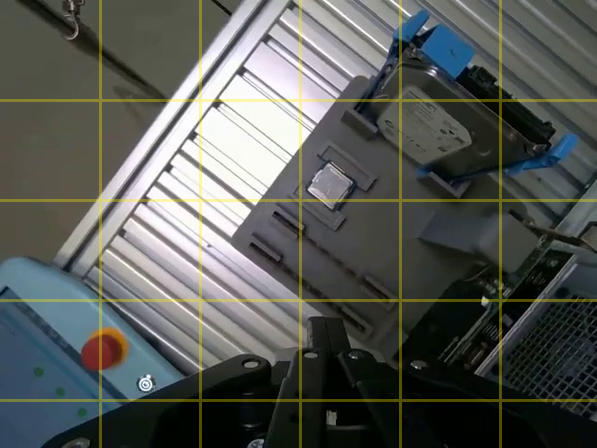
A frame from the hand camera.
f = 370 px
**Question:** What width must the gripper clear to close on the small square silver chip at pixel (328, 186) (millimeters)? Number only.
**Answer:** 35

